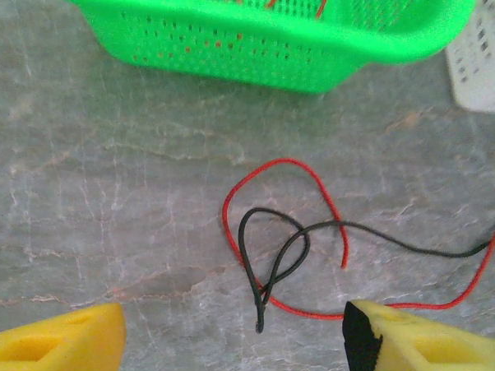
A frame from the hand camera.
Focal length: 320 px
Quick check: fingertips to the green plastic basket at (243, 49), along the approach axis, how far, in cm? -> To be level with the green plastic basket at (243, 49), the gripper must still advance 14.9 cm.
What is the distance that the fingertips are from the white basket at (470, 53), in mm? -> The Euclidean distance from the gripper fingertips to the white basket at (470, 53) is 297 mm.
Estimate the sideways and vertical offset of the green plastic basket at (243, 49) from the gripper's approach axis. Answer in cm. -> To center the green plastic basket at (243, 49) on the tool axis, the gripper moves 0.6 cm right and 6.8 cm up.
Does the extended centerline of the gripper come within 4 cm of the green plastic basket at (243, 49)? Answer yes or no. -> no
